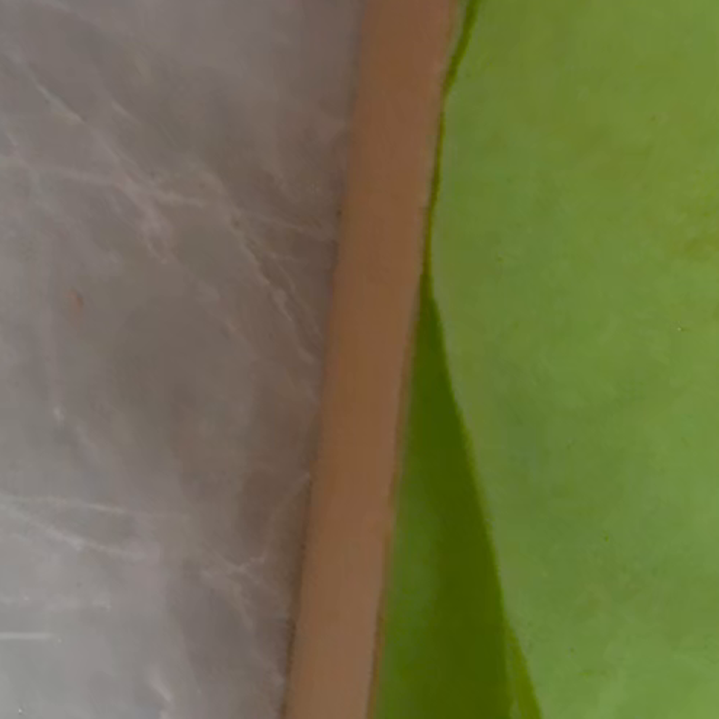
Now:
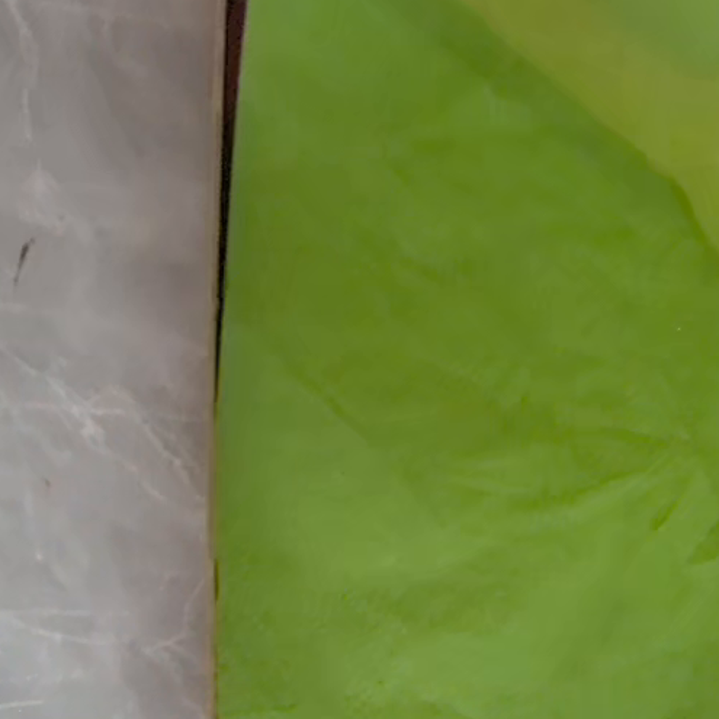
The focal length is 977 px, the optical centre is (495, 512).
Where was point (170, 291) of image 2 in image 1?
[296, 19]
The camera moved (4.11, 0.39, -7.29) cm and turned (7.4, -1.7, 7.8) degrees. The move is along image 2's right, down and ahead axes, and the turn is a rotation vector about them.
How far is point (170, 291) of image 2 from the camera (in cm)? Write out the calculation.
Same point in image 1: (296, 19)
Lens distortion: small, but non-square pixels can throw off triangulation
Depth by eye ≈ 21.6 cm
